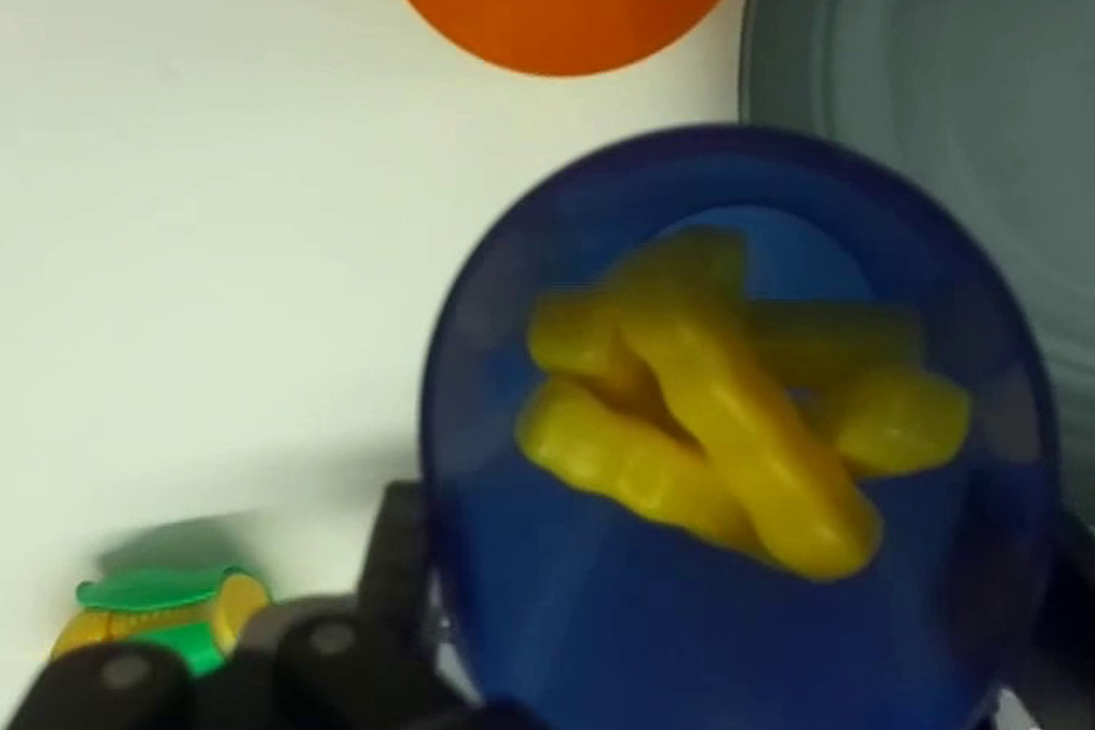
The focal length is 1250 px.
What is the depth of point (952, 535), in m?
0.151
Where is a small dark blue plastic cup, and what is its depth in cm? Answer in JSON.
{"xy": [764, 693], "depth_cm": 15.5}
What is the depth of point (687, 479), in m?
0.149
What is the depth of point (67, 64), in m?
0.345
